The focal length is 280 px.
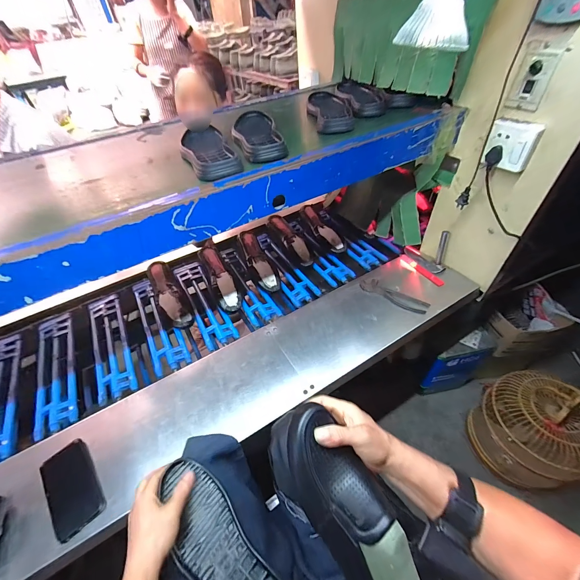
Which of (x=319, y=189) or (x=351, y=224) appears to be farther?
(x=351, y=224)

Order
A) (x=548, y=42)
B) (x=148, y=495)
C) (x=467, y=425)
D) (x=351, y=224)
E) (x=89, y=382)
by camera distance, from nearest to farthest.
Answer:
(x=148, y=495) < (x=548, y=42) < (x=89, y=382) < (x=351, y=224) < (x=467, y=425)

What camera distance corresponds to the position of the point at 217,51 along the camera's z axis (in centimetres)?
174.6

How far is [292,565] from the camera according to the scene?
45.5 centimetres

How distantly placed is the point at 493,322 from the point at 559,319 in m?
0.34

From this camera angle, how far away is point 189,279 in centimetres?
100.5

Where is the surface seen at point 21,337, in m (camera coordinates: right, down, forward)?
(-0.844, 0.148, 0.882)

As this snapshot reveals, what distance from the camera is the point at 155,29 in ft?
6.69

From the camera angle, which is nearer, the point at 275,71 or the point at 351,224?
the point at 351,224

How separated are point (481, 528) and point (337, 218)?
1.06 m

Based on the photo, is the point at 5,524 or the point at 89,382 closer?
the point at 5,524

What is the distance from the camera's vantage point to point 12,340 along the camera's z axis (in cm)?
87.9

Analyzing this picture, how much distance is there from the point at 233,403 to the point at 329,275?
1.715 ft

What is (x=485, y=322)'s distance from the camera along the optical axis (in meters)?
1.25

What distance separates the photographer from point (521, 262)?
0.98 metres

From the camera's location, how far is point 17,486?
1.797 feet

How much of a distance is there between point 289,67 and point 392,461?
5.370 ft

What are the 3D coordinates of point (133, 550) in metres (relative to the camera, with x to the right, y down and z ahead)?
(-0.207, 0.344, 0.370)

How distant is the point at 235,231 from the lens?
1.19 meters

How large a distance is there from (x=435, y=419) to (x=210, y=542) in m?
1.24

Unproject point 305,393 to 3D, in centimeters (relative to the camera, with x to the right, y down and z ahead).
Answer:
(3.5, 23.8, 64.7)

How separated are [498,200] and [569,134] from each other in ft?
0.58

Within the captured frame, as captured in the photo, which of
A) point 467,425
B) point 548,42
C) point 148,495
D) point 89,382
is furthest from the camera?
point 467,425
